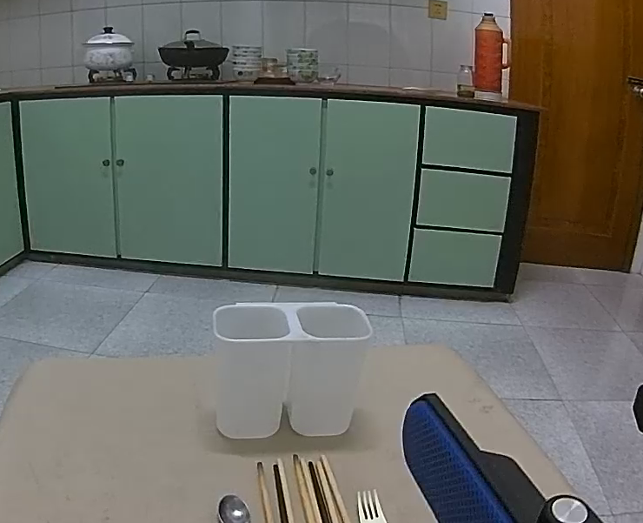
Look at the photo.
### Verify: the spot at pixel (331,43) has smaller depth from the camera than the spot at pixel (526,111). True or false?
false

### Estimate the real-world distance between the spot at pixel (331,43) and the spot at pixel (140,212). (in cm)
115cm

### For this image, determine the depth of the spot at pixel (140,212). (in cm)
206cm

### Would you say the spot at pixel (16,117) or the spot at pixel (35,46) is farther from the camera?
the spot at pixel (35,46)

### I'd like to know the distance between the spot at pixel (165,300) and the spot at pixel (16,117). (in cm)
103cm

